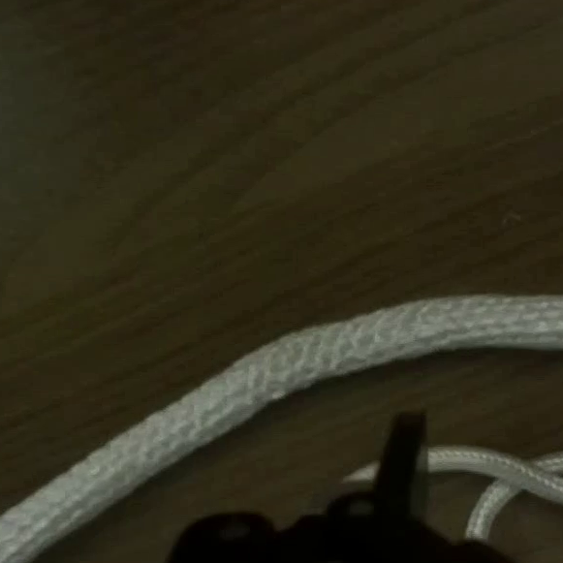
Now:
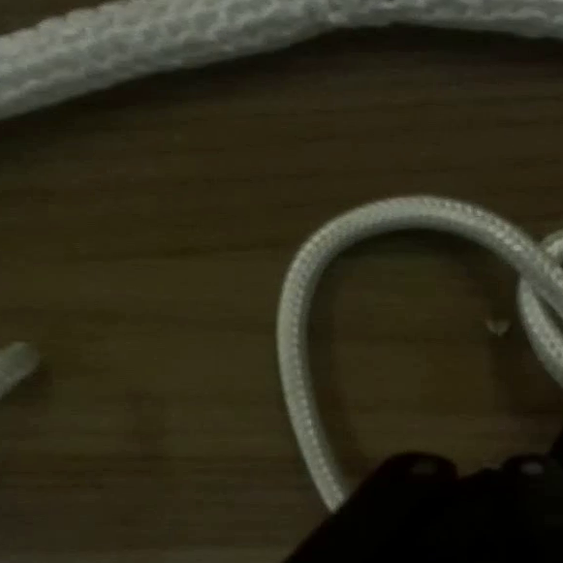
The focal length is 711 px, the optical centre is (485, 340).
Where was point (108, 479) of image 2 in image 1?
out of view
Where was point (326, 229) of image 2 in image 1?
hidden
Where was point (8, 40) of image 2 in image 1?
[53, 489]
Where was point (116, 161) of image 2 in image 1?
[150, 533]
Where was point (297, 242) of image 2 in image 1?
hidden
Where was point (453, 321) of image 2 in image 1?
out of view
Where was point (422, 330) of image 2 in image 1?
out of view
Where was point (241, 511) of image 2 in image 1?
out of view
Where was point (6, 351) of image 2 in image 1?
out of view
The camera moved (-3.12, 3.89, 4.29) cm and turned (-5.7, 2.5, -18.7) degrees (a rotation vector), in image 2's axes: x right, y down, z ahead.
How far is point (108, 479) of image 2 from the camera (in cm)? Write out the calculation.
Same point in image 1: out of view, so can't triangulate
Depth ≈ 17.7 cm
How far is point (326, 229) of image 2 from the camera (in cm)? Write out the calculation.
Same point in image 1: hidden, so can't triangulate
Depth ≈ 15.4 cm
